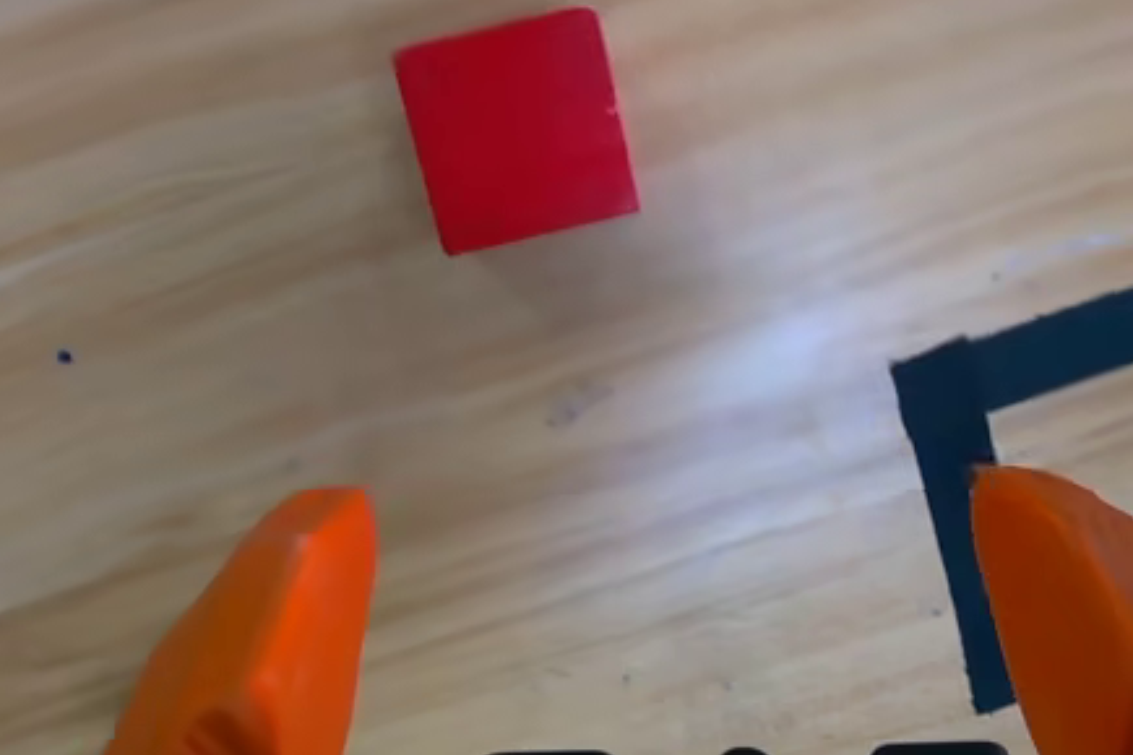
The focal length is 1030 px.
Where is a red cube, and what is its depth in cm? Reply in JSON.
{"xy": [514, 110], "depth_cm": 19.5}
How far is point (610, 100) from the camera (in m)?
0.195
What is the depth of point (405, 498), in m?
0.256
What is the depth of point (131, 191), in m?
0.233
